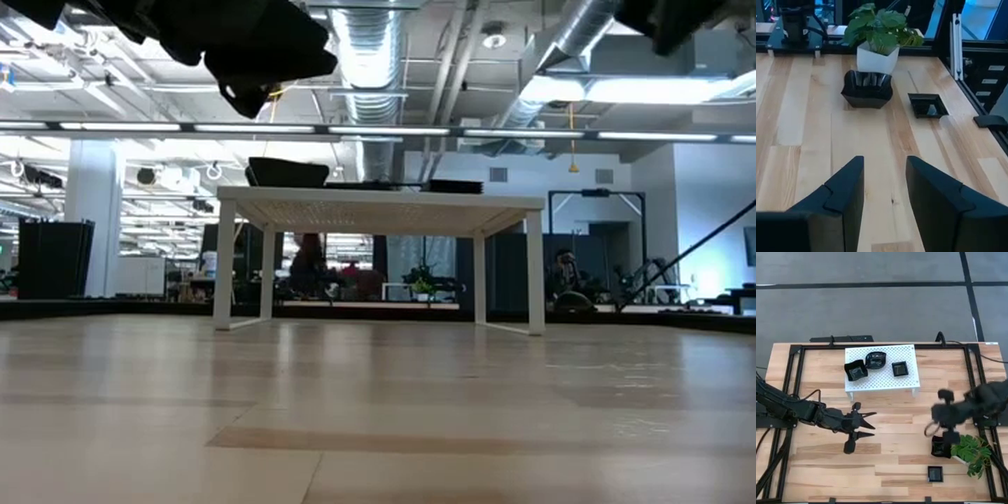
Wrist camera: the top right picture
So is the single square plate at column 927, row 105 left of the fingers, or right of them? right
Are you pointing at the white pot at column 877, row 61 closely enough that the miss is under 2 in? Yes
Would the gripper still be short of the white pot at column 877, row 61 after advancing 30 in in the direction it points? No
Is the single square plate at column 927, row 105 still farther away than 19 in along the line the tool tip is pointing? No
